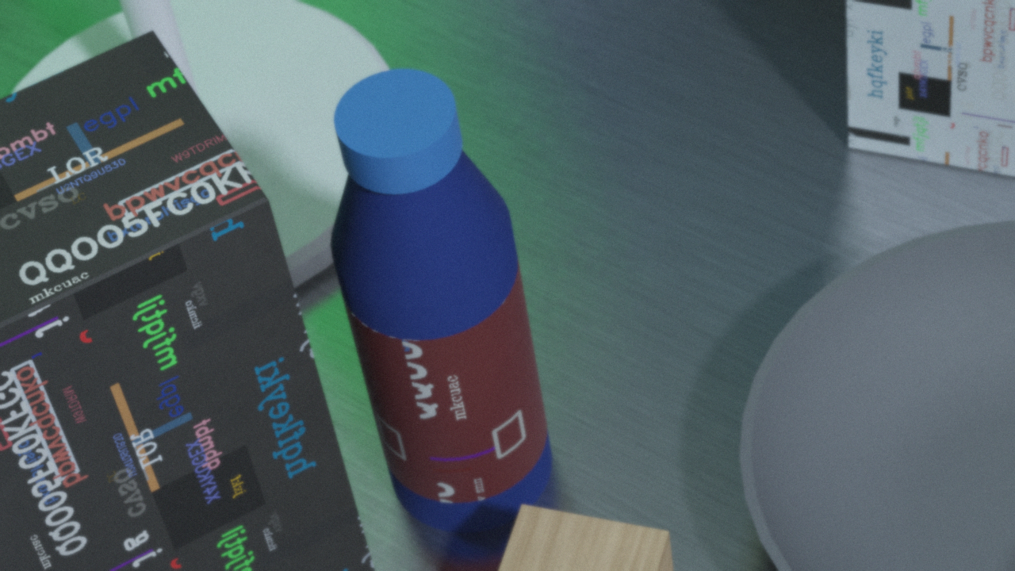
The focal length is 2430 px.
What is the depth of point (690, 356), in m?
0.719
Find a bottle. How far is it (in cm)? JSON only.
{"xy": [437, 308], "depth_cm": 61.2}
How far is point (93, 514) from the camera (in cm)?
59.0
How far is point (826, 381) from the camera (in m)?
0.684
